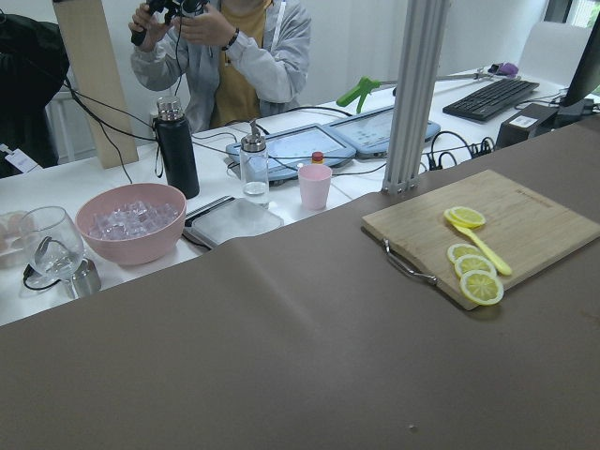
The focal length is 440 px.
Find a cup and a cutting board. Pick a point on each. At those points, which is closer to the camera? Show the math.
Cup: at (313, 175), depth ≈ 97.3 cm
Cutting board: at (530, 230), depth ≈ 71.4 cm
Comparison: 71.4 < 97.3
Answer: cutting board
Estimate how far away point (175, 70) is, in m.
1.437
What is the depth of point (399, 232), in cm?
70.6
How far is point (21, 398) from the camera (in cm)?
48.6
